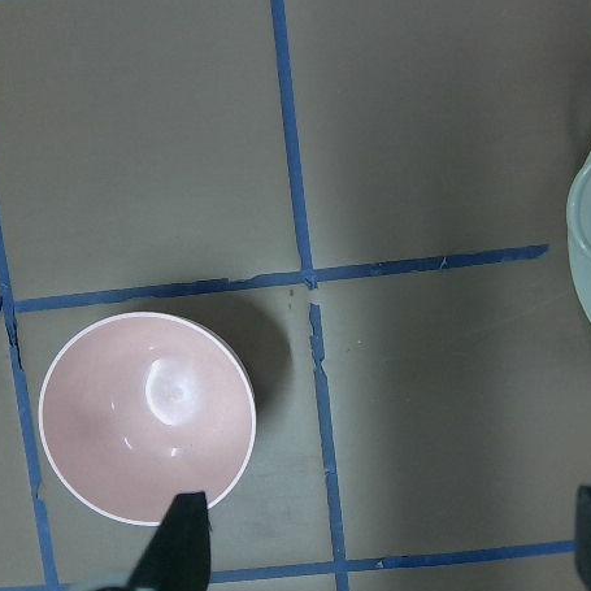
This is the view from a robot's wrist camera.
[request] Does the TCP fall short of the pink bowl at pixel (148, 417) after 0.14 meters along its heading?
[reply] yes
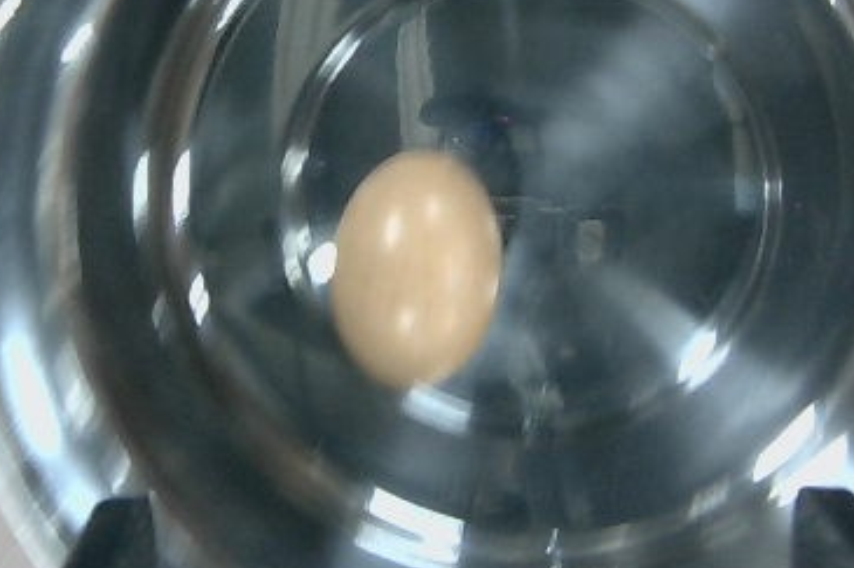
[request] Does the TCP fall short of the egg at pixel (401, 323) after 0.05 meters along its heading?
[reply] yes
